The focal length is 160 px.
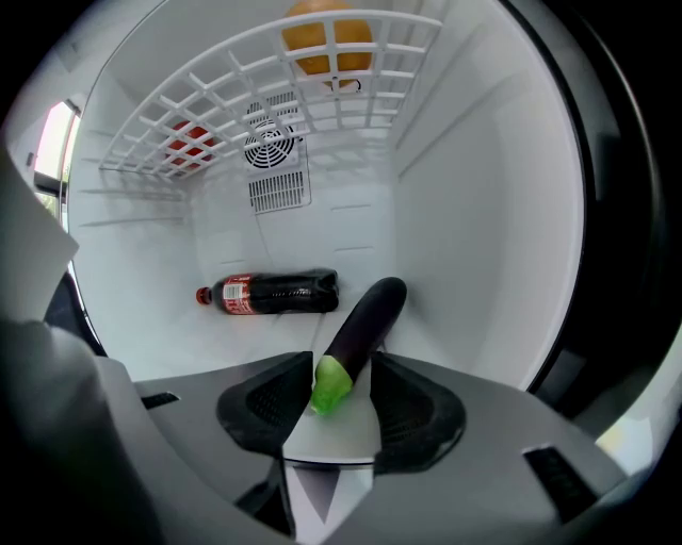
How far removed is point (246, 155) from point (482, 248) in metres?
0.30

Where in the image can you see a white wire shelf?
(213, 96)

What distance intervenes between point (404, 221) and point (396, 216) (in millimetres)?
26

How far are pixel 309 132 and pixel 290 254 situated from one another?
0.17 metres

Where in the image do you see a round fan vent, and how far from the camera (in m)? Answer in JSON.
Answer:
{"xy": [272, 149], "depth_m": 0.186}

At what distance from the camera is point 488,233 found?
6.4cm

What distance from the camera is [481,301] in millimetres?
72

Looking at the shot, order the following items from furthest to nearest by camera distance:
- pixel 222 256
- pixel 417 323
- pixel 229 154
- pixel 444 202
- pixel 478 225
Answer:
pixel 222 256 > pixel 229 154 > pixel 417 323 > pixel 444 202 > pixel 478 225

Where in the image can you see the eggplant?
(360, 325)

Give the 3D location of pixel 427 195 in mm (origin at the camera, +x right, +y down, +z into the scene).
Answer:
(72, -65, 119)

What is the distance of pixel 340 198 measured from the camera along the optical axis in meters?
0.21

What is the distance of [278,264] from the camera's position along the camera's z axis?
0.24 metres

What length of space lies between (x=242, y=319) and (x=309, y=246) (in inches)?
5.61

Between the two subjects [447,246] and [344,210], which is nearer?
[447,246]

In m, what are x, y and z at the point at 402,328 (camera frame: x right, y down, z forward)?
(0.063, 0.059, 0.157)

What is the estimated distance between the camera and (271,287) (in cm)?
19.6

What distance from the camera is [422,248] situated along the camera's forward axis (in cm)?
14.2

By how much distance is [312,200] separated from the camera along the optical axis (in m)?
0.21

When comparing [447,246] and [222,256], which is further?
[222,256]

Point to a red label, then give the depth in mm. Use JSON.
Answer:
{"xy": [240, 293], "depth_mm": 194}

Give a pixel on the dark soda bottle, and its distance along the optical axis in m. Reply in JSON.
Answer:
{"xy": [272, 292], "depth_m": 0.195}

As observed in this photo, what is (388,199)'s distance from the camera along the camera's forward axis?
0.21 metres
